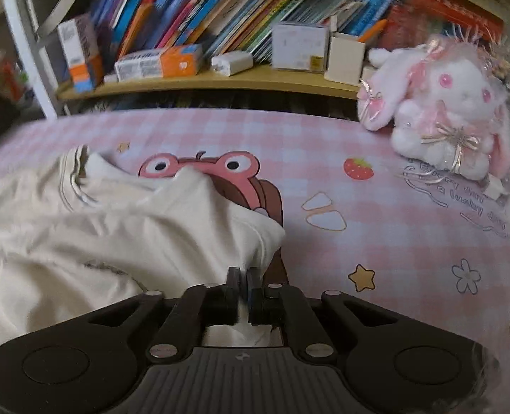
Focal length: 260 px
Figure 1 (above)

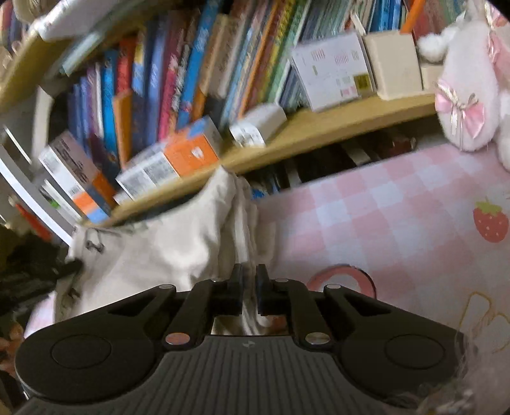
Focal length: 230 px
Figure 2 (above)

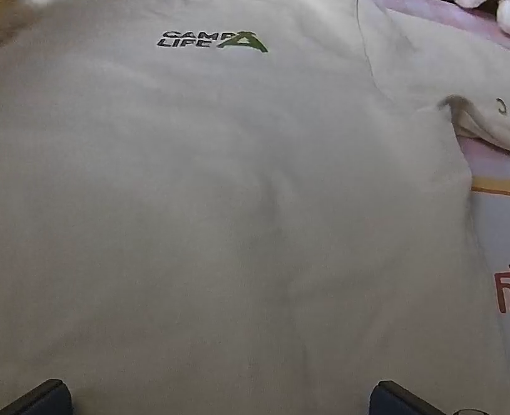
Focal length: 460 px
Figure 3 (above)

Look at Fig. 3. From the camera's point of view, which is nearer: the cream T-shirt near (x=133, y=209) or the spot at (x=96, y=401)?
the spot at (x=96, y=401)
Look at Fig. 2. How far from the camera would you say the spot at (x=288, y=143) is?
about 0.232 m
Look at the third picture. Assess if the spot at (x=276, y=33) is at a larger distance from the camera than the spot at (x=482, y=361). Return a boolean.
true
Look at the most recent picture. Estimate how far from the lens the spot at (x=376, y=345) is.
about 0.159 m
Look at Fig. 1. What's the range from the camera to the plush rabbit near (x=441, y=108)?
about 0.241 m
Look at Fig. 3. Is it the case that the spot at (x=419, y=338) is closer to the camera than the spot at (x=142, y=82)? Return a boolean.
true
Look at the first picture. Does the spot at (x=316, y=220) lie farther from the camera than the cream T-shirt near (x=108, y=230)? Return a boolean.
true
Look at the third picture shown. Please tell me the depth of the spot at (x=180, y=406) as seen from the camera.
about 0.139 m
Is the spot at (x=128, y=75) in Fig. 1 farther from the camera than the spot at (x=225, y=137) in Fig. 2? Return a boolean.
true
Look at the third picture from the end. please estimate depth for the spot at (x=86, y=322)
about 0.058 m
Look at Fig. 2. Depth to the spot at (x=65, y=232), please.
about 0.330 m
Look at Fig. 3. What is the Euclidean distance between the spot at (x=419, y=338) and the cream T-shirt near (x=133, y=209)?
about 0.128 m
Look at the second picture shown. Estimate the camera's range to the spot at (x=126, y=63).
about 0.229 m
